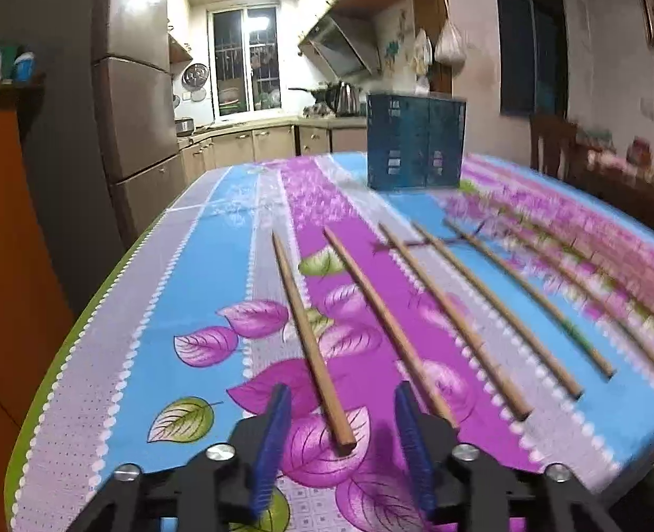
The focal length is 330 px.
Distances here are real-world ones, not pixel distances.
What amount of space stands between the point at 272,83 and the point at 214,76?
0.667 m

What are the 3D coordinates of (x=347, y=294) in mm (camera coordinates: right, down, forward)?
(14, 19, 223)

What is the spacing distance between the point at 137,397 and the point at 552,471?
0.613 feet

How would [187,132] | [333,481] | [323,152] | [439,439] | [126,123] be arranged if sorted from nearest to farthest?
1. [439,439]
2. [333,481]
3. [126,123]
4. [323,152]
5. [187,132]

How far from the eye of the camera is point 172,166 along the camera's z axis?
3.618ft

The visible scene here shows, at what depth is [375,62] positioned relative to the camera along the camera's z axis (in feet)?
6.959

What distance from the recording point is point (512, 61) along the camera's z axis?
148.1 cm

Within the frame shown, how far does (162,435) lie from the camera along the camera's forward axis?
0.125 meters

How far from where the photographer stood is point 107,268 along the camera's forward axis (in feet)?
2.586

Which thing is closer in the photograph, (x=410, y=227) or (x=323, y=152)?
(x=410, y=227)

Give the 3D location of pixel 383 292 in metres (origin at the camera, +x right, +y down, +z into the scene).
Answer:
(0.039, 0.018, 0.221)

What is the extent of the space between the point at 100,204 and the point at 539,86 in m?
2.501

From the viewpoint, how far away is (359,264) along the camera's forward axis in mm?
260

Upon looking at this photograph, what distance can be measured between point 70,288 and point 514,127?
2.306 m

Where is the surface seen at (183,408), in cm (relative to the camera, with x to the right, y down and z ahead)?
(-7.3, 6.9, 14.0)

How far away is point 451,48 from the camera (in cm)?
129.2

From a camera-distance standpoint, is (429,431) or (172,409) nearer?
(429,431)

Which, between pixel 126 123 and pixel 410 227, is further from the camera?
pixel 126 123

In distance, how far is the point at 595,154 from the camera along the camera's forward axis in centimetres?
108.7

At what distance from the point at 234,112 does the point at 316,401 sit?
378.0 centimetres

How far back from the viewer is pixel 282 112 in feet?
11.119

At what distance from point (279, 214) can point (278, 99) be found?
3.587m

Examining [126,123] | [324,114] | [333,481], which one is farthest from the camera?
[324,114]
